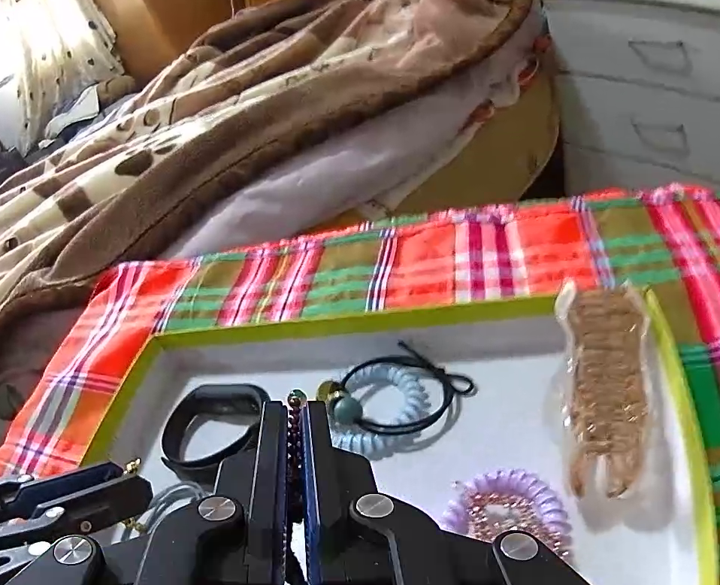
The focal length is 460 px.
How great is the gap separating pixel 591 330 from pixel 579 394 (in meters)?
0.026

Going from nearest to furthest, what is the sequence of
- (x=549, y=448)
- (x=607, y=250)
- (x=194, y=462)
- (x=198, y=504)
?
(x=198, y=504), (x=549, y=448), (x=194, y=462), (x=607, y=250)

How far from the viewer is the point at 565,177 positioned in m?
0.837

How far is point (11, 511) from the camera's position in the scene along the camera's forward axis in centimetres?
13.6

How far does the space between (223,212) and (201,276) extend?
17.7 cm

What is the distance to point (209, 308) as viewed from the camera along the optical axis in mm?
316

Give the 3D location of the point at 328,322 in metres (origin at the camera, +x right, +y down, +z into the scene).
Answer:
(-0.016, 0.015, 0.234)

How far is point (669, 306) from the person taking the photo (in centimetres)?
21.0

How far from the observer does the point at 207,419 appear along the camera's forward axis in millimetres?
243

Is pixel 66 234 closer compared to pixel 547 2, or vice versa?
pixel 66 234

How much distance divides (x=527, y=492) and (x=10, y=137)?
2.594 m

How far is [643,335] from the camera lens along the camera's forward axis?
15.3 centimetres

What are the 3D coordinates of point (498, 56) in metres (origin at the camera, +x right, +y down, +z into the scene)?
(0.239, -0.382, 0.665)

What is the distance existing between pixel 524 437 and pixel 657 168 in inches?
28.20

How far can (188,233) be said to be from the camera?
19.55 inches

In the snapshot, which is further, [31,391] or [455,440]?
[31,391]

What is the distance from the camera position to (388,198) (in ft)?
1.987
